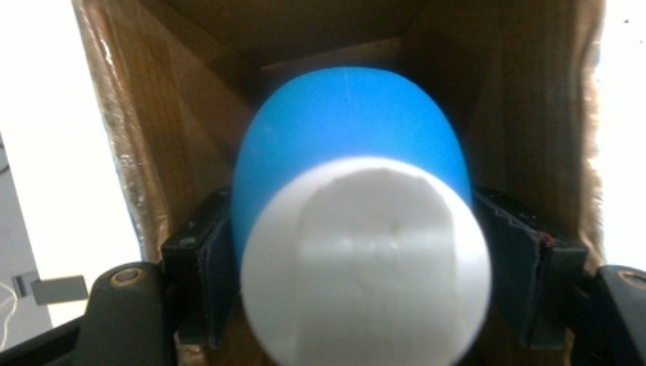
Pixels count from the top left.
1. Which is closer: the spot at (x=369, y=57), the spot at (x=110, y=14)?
The spot at (x=110, y=14).
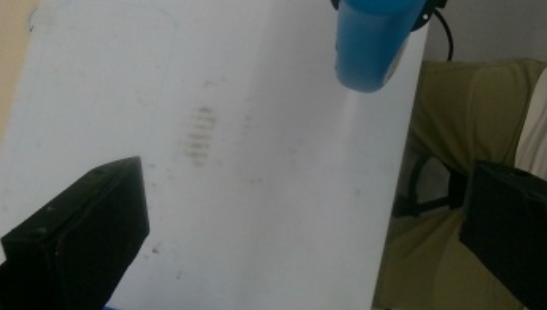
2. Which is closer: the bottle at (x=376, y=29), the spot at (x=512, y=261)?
The spot at (x=512, y=261).
